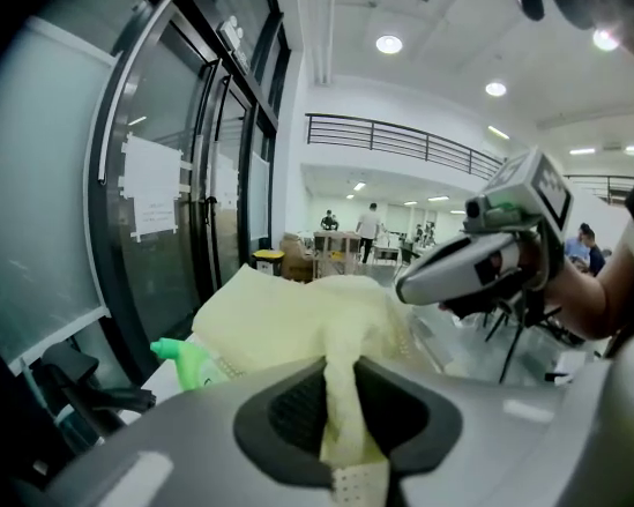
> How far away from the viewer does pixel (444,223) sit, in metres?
4.650 m.
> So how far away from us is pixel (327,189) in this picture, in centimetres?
I'd say 500.8 cm.
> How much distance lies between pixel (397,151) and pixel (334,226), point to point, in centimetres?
244.2 cm or so.
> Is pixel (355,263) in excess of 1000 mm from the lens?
yes
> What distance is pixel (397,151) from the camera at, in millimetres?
Pixel (397,151) sits about 3612 mm away.
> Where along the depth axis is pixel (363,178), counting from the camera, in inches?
Somewhere near 162.5 in.
